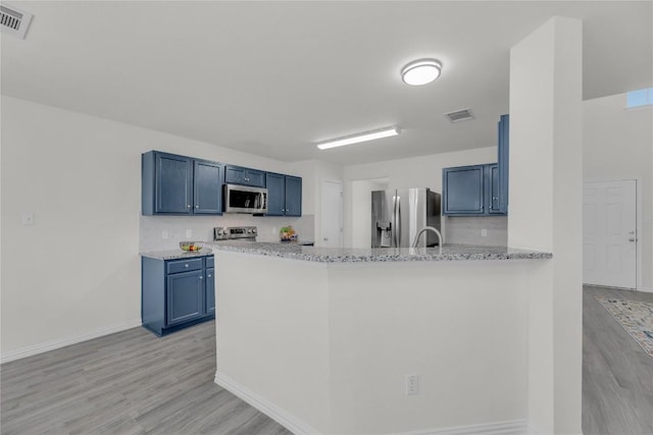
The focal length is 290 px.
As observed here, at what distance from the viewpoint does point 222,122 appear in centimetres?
338

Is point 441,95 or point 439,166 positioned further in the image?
point 439,166

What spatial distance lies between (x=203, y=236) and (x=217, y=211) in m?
0.47

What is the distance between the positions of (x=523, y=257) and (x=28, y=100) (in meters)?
4.32

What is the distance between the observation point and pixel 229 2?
1.54 metres

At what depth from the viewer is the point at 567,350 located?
5.23 ft

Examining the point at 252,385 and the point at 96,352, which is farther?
the point at 96,352

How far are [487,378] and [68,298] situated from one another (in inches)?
153

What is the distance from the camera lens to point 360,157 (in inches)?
208

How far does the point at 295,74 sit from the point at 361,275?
168 centimetres

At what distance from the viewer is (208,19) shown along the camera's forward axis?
1663mm

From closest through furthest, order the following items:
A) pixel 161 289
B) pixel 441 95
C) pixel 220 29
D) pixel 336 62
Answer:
pixel 220 29
pixel 336 62
pixel 441 95
pixel 161 289

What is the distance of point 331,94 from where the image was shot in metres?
2.63

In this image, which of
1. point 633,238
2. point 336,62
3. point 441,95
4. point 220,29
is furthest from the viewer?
point 633,238

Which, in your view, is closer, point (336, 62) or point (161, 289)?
point (336, 62)

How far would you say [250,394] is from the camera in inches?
79.1

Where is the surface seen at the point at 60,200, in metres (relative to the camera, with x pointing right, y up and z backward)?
(-2.74, 0.18, -2.96)

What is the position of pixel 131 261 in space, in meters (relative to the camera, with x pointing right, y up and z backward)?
(-2.37, -0.53, -3.47)

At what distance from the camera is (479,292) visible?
1.65 meters

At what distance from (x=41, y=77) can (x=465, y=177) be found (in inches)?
189

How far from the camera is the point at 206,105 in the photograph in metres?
2.88

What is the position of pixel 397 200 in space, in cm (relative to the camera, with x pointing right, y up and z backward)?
(109, 27, -441)

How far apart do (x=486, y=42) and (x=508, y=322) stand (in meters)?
1.76
